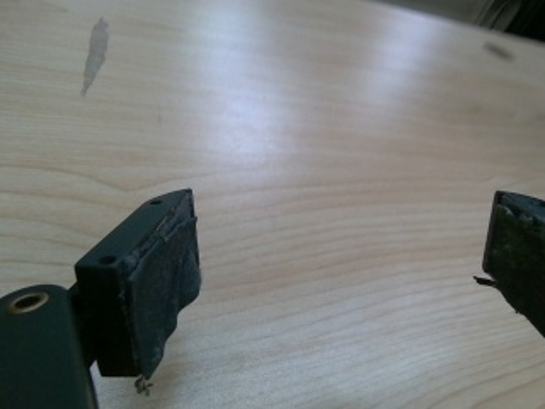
1. depth of the point at x=384, y=145
Report lengths in centimetres. No need to be exact. Return JSON.
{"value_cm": 21}
2. For this image, determine the depth of the point at x=394, y=365. Report lengths in centimetres. No need to be exact. Return JSON.
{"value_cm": 12}
3. For the point at x=128, y=358 and the point at x=343, y=188, whose distance to the camera is larger? Return JSON.
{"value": "point at x=343, y=188"}
4. Distance between the point at x=304, y=304 and the point at x=2, y=123 please
Report lengths in centimetres. No need to be exact. Return JSON.
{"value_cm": 14}
5. The point at x=384, y=145 and the point at x=343, y=188: distance? Report lengths in centimetres. No need to be exact. Return JSON.
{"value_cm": 5}
6. What's the spatial distance between the point at x=128, y=358 and the point at x=394, y=365? Report lengths in centimetres. No need to be exact. Return JSON.
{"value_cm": 9}
7. How far back from the lens is the point at x=304, y=304? Report lengths in centimetres. No need to be exact. Return JSON.
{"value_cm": 13}
8. Camera-to-point at x=57, y=149 range? Report lengths in centimetres. No need to be exact. Return JSON.
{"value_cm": 16}
